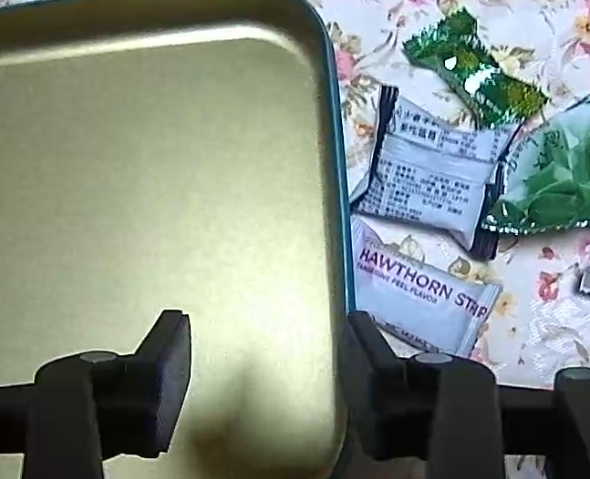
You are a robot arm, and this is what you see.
Taking depth into account, point [537, 191] and the Hawthorn Strip packet at pixel [419, 286] are 53 millimeters apart.
The estimated distance from point [461, 126] to the green twist-wrapped candy at pixel [473, 66] is 25 millimeters.
The direct distance between point [499, 366] and the empty gold-lined tin tray at pixel [22, 157] works out to 208 millimeters.
Along the camera's viewing axis, the Hawthorn Strip packet at pixel [419, 286] is 238 millimeters out.
The distance between the lens and the empty gold-lined tin tray at pixel [22, 157] is 268 millimeters.
Measured from the camera, point [326, 15] is 275 millimeters away.
